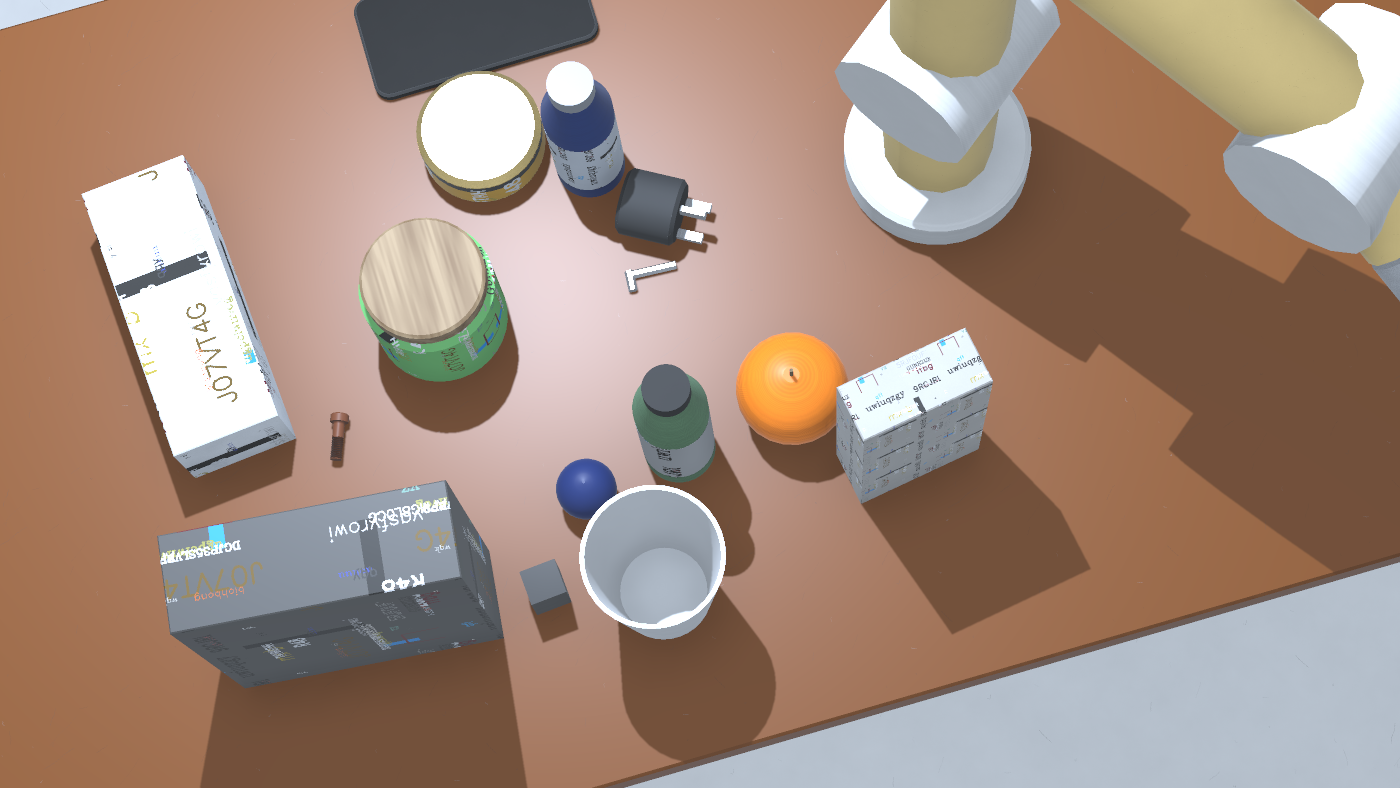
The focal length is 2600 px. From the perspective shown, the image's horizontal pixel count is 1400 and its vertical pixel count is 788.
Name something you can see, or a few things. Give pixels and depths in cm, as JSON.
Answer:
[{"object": "jar", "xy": [432, 299], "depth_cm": 165.9}, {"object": "box", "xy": [188, 317], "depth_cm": 170.0}]

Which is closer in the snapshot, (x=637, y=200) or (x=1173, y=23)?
(x=1173, y=23)

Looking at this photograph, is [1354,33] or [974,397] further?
[974,397]

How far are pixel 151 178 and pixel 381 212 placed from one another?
15.6cm

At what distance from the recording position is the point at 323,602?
150.2 cm

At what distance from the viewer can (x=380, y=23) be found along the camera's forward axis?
1.806 metres

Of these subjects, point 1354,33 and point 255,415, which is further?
point 255,415

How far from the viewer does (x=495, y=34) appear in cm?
180.0

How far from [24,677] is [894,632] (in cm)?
57.0

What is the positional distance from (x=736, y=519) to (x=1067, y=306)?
264mm

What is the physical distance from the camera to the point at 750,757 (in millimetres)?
2566

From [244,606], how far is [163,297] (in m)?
0.288

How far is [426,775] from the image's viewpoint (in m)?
1.673

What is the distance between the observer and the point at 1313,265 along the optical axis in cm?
173.5

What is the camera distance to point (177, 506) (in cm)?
172.9

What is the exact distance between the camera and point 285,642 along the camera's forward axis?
5.190ft

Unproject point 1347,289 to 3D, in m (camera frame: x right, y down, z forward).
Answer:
(0.431, -0.069, 1.729)

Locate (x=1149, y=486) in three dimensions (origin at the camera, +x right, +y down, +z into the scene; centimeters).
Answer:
(29.4, 6.0, 170.0)
